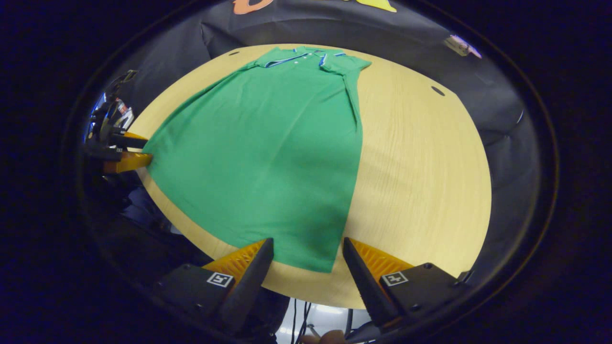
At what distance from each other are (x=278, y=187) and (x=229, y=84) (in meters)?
0.287

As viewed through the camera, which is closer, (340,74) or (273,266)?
(273,266)

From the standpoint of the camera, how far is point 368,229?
5.38 inches

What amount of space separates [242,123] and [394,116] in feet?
0.761

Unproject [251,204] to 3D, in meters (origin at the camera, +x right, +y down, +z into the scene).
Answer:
(-0.058, 0.034, 0.150)

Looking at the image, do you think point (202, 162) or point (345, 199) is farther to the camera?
point (202, 162)

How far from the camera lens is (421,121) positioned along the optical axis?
199mm

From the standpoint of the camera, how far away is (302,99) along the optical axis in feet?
0.688

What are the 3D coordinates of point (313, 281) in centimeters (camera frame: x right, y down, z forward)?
(0.7, 12.0, 11.9)

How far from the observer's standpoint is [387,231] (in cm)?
13.5

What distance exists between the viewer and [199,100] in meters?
0.222

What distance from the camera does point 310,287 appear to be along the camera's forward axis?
11.5 cm

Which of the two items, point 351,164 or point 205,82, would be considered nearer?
point 351,164

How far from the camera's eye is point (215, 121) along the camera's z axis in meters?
0.197

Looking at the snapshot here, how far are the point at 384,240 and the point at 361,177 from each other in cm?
8.1

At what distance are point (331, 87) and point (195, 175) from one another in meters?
0.266

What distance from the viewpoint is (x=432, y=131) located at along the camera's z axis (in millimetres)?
189

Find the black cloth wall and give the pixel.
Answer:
(502, 124)
